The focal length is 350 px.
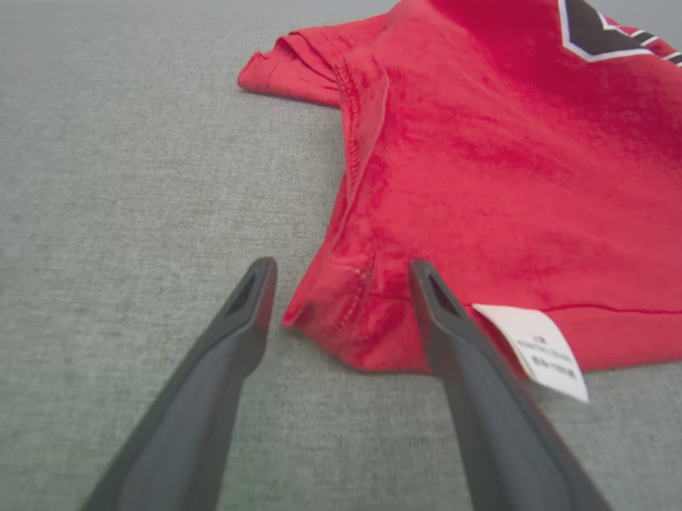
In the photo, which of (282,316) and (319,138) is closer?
(282,316)

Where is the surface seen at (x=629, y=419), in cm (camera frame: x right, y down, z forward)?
(8.9, 5.1, 10.3)

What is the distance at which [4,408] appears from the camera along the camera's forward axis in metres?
0.094

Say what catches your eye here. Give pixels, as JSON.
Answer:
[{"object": "white label", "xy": [535, 348]}]

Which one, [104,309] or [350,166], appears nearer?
[104,309]

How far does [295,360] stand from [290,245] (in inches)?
1.66

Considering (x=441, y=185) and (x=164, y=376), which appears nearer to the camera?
(x=164, y=376)

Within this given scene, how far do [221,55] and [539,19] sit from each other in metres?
0.187

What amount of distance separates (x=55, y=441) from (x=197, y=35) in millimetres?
261

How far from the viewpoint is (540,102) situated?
0.170 meters

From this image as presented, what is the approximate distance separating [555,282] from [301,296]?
0.092 metres

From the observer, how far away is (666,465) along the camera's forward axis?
9.6 centimetres

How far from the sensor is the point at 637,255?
0.132 metres

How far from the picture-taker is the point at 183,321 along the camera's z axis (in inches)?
4.31

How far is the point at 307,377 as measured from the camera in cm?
10.2

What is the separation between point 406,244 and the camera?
0.125 meters

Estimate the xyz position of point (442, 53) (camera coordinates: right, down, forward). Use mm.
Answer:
(49, -99, 164)

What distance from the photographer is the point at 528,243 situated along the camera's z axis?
129 mm
